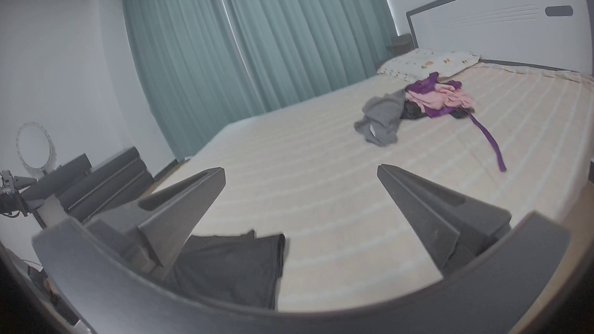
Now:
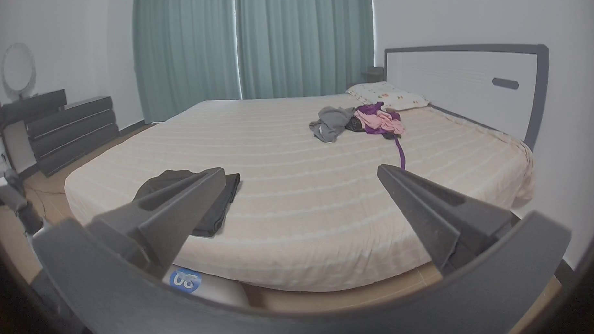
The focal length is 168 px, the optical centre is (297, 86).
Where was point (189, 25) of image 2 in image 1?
[191, 53]
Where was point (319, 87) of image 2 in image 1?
[345, 76]
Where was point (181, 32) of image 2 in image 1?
[186, 62]
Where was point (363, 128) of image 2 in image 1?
[423, 112]
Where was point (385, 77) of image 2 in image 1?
[415, 43]
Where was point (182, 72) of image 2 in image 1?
[199, 102]
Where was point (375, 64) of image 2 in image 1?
[399, 33]
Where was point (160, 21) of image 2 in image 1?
[162, 58]
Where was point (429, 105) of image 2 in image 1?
[479, 60]
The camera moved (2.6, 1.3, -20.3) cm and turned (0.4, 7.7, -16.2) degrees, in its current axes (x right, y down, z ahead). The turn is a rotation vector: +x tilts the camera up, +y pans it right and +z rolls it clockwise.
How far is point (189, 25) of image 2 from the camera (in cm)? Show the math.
Same point in image 1: (191, 53)
Lens distortion: too large to triangulate
Depth ≈ 179.4 cm
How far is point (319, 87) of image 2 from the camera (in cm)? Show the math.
Same point in image 1: (345, 76)
Lens distortion: small
Without the rotation = (345, 76) rotated by (-0.4, -7.7, 16.2) degrees = (322, 88)
Parallax in x = 322 − 319 = 3 px, too small to triangulate
Depth ≈ 200.1 cm
